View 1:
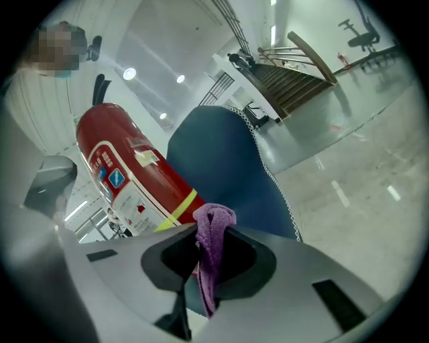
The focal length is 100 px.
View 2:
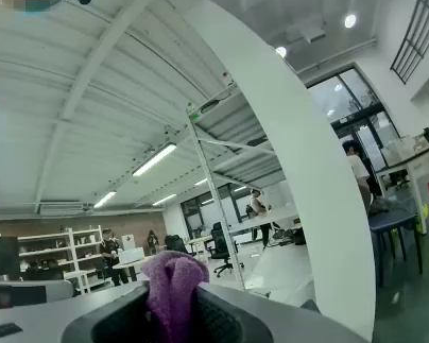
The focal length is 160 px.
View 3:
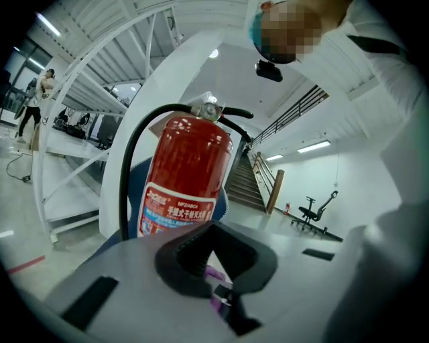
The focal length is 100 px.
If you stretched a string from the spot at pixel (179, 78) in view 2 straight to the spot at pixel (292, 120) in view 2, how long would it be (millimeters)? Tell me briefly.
I'd say 1784 millimetres.
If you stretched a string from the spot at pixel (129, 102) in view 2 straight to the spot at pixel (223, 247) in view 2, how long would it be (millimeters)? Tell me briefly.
About 3184 millimetres.
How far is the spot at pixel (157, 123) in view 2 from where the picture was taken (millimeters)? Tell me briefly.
Its depth is about 2558 millimetres.
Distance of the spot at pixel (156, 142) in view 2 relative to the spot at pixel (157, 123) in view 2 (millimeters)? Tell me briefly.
They're about 551 millimetres apart.
